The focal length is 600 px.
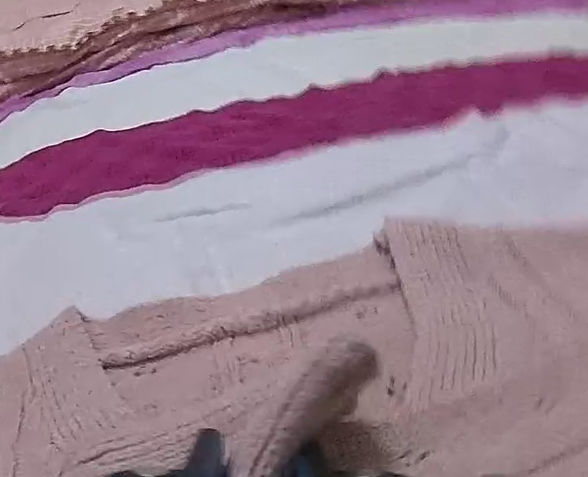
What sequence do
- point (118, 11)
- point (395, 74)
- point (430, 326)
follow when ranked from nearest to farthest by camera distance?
point (430, 326) < point (395, 74) < point (118, 11)

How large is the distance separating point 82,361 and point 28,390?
2.6cm

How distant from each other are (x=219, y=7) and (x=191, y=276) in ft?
2.549

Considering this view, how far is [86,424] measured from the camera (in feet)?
0.661

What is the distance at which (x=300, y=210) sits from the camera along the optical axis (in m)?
0.330

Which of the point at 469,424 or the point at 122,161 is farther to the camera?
the point at 122,161

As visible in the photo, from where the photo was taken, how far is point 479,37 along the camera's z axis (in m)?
0.726

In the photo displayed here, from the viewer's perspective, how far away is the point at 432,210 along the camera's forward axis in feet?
1.014

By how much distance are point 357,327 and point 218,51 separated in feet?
2.165

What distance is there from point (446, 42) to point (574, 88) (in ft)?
0.817

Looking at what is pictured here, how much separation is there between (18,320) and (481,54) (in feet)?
1.880

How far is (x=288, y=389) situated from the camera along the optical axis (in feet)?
0.444

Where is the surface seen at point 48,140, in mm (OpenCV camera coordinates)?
(-255, -108, 588)

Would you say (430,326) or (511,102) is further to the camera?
(511,102)

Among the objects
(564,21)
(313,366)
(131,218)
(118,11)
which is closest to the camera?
(313,366)

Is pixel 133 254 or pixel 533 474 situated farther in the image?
pixel 133 254

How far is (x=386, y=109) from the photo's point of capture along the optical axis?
486mm

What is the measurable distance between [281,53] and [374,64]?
0.148m

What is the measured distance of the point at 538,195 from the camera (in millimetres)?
313

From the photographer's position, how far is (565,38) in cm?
70.3

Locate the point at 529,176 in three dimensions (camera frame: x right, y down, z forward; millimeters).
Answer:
(138, -39, 333)

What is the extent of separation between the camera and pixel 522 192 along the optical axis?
318 mm

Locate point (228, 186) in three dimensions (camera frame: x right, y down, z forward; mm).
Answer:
(-41, -34, 377)
